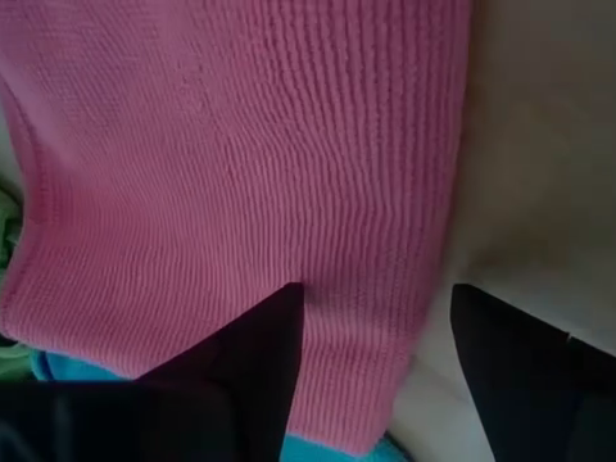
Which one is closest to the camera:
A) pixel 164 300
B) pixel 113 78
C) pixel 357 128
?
pixel 357 128

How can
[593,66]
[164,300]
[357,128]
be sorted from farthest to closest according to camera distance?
[164,300] > [357,128] > [593,66]

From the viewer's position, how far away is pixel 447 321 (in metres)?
0.116

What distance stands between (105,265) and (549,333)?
13.2 cm

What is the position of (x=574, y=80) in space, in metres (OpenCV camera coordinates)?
(0.048, -0.027, 0.070)

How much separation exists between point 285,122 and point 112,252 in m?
0.083

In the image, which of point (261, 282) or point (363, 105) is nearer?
point (363, 105)

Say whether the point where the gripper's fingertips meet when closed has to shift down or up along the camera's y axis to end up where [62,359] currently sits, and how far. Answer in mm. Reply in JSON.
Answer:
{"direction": "down", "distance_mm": 38}

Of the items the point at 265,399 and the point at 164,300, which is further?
the point at 164,300

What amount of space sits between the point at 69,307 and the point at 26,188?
45 mm

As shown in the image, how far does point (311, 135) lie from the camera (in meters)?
0.093

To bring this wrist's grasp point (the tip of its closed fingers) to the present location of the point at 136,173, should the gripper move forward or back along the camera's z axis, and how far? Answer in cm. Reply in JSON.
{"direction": "forward", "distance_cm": 2.2}

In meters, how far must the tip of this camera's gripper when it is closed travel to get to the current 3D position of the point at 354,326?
0.011

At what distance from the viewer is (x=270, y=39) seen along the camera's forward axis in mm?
85

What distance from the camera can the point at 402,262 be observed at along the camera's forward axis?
0.333 ft

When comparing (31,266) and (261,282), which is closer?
(261,282)

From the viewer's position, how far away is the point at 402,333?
11.1 centimetres

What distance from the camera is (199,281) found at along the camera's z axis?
0.437 feet

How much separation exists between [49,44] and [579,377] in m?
0.144

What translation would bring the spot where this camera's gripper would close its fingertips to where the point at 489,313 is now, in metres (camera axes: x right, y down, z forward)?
(0.016, -0.003, -0.026)

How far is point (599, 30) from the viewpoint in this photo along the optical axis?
0.212 feet

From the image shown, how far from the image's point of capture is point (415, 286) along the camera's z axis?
0.104m

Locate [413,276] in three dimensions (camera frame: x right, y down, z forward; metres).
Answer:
(0.027, 0.011, 0.103)

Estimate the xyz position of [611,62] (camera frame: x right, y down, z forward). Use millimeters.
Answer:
(52, -29, 66)

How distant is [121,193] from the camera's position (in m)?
0.138

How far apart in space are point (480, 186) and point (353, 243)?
33 mm

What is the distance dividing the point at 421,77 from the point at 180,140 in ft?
0.223
